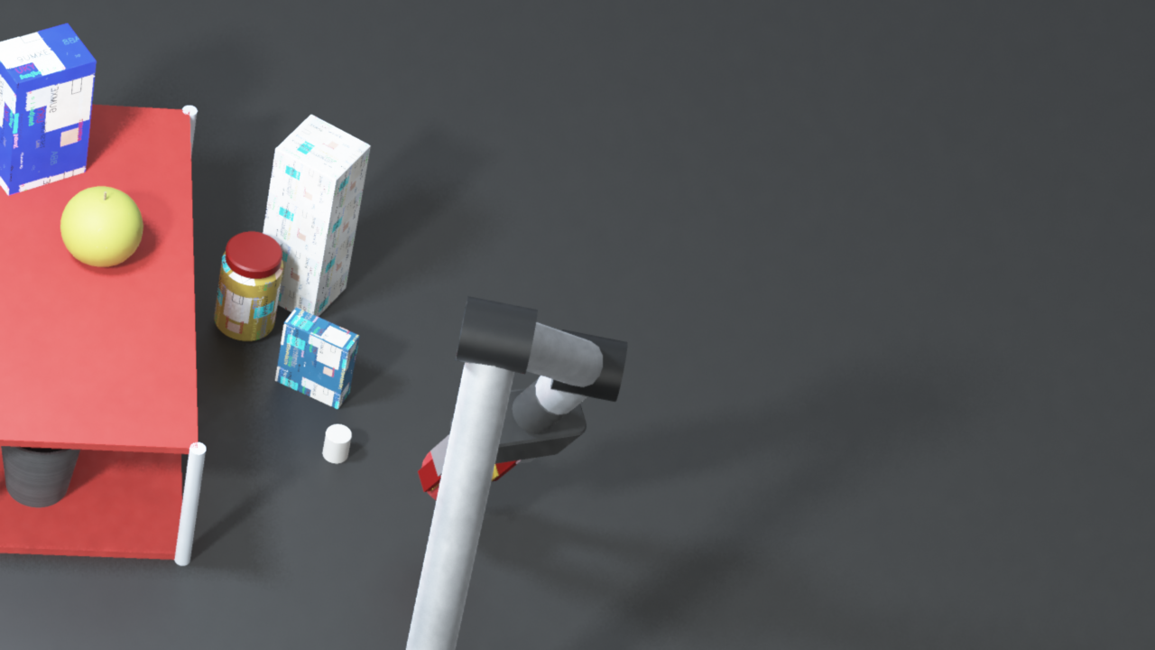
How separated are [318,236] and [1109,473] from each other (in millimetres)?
910

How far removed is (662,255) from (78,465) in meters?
0.75

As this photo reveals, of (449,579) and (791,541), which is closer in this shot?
(449,579)

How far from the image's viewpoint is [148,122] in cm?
373.8

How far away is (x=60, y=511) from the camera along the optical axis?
3553 mm

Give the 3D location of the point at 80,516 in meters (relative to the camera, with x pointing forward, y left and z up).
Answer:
(3.553, 0.504, -0.195)

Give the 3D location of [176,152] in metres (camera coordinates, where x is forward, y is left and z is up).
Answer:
(3.714, 0.426, 0.183)

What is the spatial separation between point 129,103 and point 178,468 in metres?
0.56

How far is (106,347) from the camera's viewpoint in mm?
3502

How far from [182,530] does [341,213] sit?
416 mm

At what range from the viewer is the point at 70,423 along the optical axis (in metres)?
3.42

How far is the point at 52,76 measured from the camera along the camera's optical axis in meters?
3.54

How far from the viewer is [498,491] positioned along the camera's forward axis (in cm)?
368.5

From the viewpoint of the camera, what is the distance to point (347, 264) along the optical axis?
3822 millimetres

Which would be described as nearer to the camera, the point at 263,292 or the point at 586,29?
the point at 263,292

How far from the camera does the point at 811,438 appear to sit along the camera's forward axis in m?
3.82

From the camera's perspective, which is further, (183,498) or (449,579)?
(183,498)
